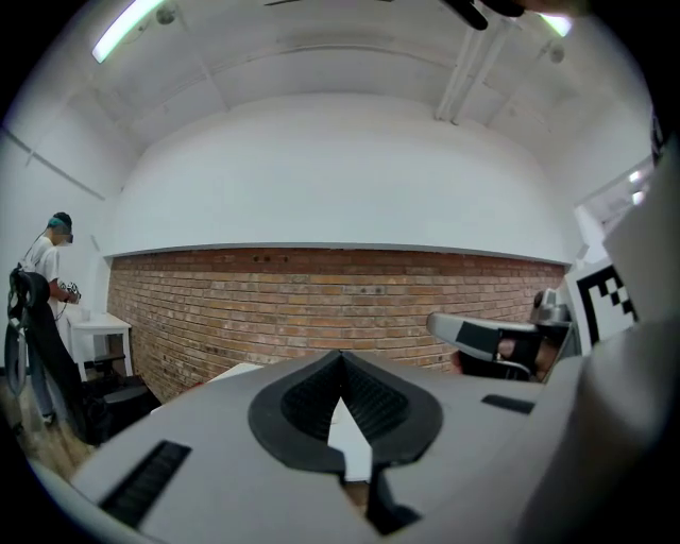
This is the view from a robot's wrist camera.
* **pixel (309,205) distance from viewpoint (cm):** 82
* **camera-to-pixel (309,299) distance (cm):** 87
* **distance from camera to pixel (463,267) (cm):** 92
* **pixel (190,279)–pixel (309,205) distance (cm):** 97
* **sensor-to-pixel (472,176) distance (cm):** 85
